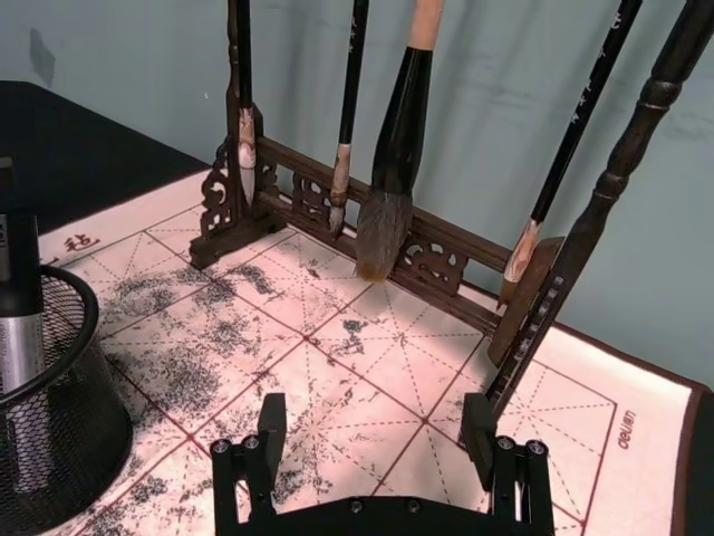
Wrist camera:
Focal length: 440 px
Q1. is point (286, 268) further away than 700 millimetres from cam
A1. No

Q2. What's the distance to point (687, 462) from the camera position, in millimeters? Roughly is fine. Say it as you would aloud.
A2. Two hundred seventy millimetres

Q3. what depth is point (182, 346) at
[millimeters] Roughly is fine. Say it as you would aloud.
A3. Two hundred ninety-nine millimetres

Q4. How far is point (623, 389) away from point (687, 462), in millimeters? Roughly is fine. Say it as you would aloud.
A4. Fifty-five millimetres

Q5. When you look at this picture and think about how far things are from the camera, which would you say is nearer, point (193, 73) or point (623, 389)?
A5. Point (623, 389)

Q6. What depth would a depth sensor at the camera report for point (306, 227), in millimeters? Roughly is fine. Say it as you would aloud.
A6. Three hundred thirty-three millimetres

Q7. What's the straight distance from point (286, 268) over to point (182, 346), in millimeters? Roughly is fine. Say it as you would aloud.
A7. One hundred eleven millimetres

